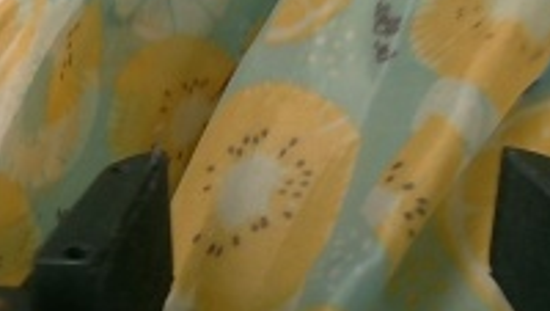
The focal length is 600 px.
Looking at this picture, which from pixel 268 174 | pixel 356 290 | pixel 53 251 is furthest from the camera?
pixel 268 174

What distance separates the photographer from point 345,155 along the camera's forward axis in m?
0.11

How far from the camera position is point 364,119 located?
0.365 feet

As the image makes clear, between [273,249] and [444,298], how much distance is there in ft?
0.10

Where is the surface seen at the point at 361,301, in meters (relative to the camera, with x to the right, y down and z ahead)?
(0.014, 0.023, 0.094)

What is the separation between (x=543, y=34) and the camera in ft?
0.37

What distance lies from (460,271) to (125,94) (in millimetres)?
74

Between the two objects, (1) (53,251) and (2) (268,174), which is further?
(2) (268,174)

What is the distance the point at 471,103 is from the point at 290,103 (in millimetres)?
38

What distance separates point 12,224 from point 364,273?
5.7 centimetres

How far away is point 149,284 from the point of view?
0.09 metres

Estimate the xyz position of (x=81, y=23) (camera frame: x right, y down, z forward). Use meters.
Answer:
(-0.035, -0.024, 0.107)

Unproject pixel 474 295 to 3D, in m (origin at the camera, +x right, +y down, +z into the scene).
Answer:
(0.034, 0.024, 0.101)

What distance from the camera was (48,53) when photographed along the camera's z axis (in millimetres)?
100

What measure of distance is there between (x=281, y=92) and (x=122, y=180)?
0.167ft

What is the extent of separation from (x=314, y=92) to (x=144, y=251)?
0.181 feet

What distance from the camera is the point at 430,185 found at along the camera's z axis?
9.7 centimetres

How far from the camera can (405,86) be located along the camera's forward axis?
0.11 meters

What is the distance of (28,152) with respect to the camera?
0.10m

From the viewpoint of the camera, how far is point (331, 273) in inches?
3.82

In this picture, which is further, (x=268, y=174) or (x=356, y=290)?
(x=268, y=174)

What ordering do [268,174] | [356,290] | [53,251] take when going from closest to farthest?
[53,251], [356,290], [268,174]
